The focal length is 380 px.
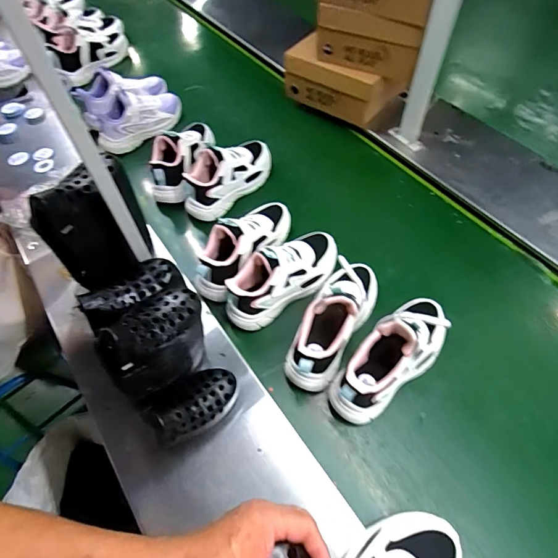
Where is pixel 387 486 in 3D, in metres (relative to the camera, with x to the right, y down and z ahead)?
(0.153, 0.292, 0.540)

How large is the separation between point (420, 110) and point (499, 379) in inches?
22.96

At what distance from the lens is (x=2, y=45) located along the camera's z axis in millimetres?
1084

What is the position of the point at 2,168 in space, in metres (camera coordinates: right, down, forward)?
(-0.659, -0.262, 0.911)

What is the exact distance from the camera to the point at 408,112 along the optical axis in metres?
0.864

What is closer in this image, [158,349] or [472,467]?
[158,349]

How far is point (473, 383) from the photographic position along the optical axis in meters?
0.601

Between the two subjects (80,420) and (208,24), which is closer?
(80,420)

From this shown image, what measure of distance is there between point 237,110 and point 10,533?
3.517 feet

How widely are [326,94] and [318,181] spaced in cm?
25.2

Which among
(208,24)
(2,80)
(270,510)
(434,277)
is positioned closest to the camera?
(270,510)

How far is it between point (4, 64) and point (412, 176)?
1137 millimetres

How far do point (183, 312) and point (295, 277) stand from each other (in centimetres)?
22.8

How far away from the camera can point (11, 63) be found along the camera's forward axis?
1061 millimetres

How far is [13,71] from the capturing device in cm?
106.9

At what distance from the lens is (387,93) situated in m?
0.925

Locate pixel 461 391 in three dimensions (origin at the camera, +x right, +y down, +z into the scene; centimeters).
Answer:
(28.4, 17.4, 59.6)

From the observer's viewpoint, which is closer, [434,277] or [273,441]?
[273,441]

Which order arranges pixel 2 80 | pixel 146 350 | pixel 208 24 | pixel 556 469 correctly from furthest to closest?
1. pixel 208 24
2. pixel 2 80
3. pixel 556 469
4. pixel 146 350

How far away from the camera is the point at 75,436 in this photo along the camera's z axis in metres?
1.150

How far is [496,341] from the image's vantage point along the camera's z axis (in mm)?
640

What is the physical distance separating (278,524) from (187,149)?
0.742 meters

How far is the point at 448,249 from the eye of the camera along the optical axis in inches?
29.77
